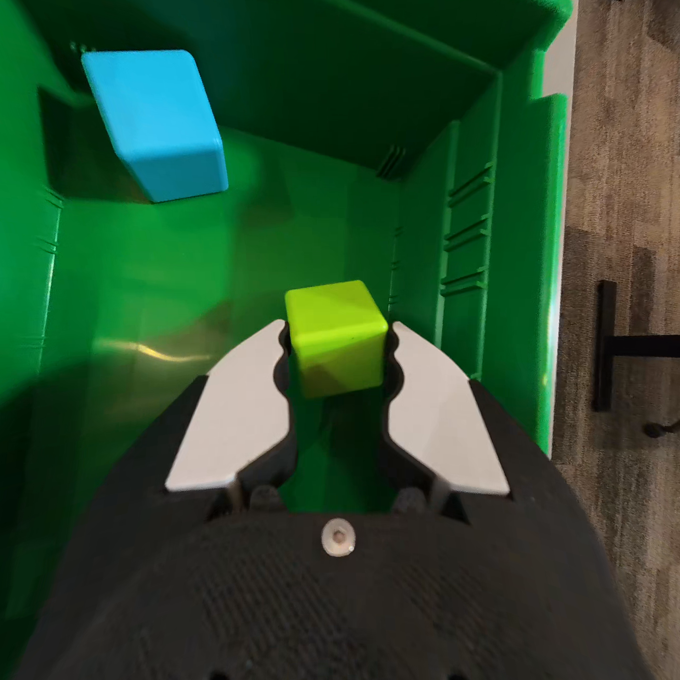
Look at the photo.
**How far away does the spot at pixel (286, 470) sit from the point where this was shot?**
Close to 3.0 inches.

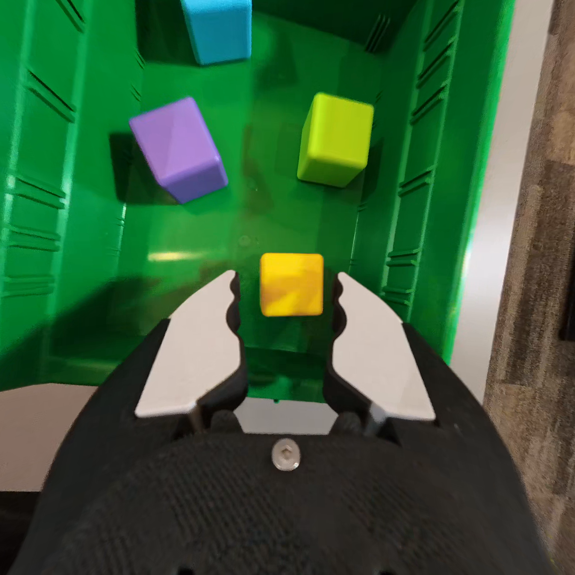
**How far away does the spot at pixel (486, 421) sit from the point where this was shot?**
Close to 2.4 inches.

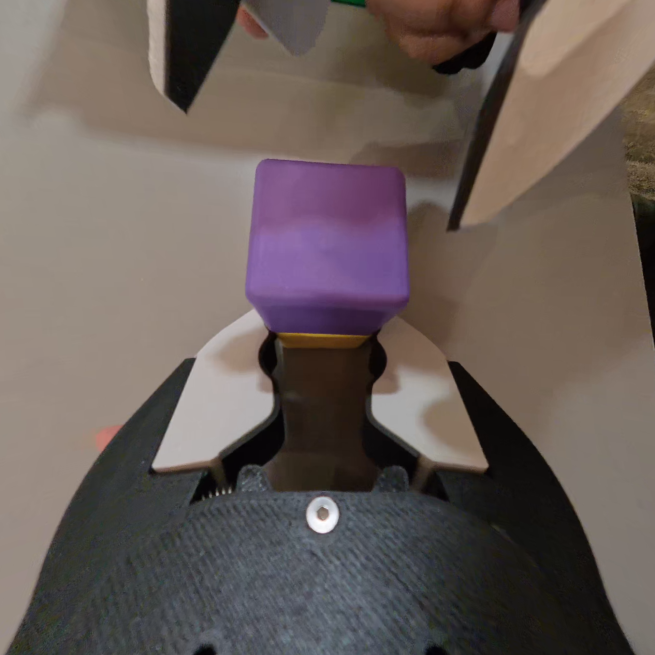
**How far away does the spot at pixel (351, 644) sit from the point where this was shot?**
Close to 1.5 inches.

